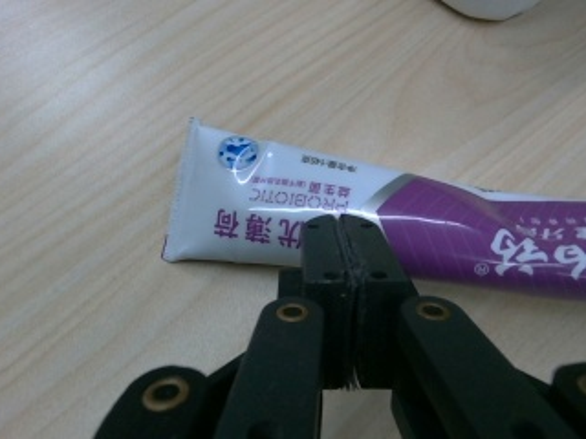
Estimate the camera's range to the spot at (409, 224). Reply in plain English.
The distance from the camera to the spot at (409, 224) is 9.5 cm.

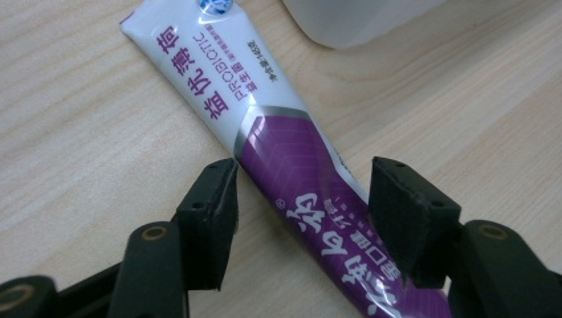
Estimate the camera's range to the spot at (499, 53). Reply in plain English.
The distance from the camera to the spot at (499, 53) is 15.1 cm.

